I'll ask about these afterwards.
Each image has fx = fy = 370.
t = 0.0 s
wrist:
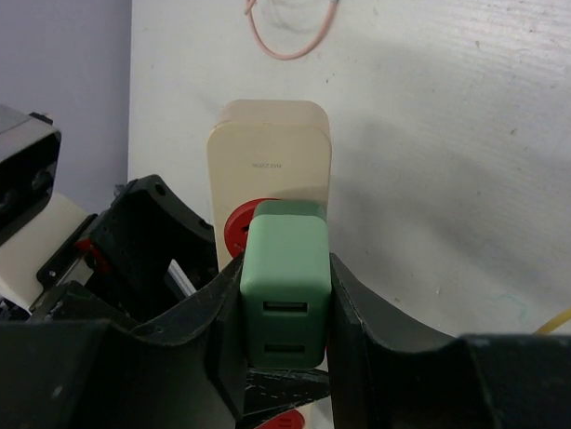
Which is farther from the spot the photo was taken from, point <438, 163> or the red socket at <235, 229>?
Point <438, 163> is more distant.
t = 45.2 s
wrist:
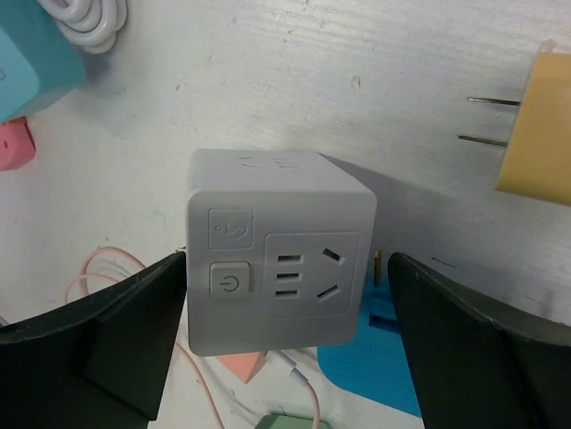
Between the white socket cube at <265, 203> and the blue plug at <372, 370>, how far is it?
roughly 0.104 m
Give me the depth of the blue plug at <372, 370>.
Around 0.164 m.
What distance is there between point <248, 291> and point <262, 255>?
Best guess: 0.013 m.
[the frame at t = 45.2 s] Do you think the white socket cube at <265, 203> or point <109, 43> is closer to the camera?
The nearer one is the white socket cube at <265, 203>.
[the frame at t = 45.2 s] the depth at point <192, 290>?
About 0.111 m.
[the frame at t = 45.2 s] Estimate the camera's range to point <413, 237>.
It's roughly 0.155 m from the lens.
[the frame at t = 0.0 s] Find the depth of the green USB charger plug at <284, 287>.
About 0.107 m from the camera.
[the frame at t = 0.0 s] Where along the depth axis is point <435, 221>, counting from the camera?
I'd estimate 0.192 m.
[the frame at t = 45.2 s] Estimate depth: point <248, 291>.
About 0.114 m.
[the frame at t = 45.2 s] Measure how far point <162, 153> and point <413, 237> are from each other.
Close to 0.150 m.
